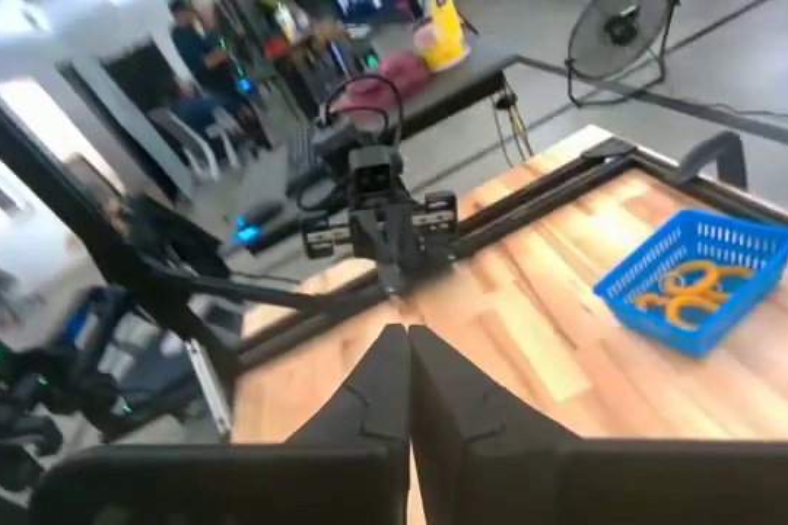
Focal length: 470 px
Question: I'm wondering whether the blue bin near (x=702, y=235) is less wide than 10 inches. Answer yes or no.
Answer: yes

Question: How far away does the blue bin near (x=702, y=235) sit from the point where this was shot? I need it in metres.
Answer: around 0.525 metres

